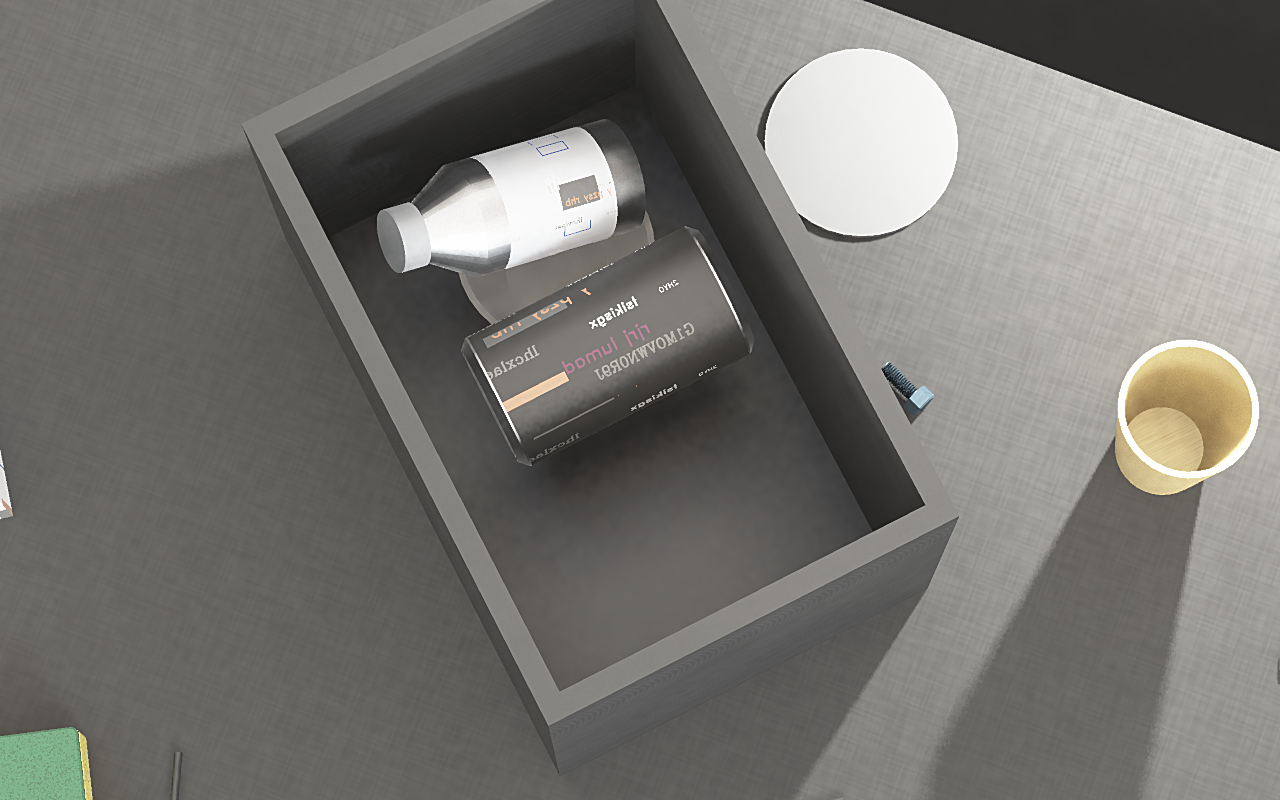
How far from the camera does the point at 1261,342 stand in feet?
6.742

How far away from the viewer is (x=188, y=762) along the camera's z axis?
201.8 cm

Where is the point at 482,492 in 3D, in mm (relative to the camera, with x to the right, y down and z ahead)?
(-77, 45, 2040)

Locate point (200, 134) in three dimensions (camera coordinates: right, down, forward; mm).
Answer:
(-218, -132, 2077)

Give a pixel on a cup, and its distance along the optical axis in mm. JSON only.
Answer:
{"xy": [1183, 416], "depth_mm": 2044}

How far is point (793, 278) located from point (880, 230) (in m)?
0.200

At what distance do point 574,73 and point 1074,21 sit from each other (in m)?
0.489

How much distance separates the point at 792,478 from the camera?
2.040 m

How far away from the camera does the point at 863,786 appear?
2.015 m

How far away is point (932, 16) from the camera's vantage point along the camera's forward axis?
8.172 ft

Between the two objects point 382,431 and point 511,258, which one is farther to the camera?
point 382,431

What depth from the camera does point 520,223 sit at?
191.1 cm

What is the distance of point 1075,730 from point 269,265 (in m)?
0.455

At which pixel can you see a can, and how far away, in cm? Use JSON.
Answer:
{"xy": [608, 345], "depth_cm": 189.6}

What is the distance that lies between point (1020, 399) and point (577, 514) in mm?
224

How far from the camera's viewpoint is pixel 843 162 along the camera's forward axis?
6.788 ft

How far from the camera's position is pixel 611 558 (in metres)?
2.033
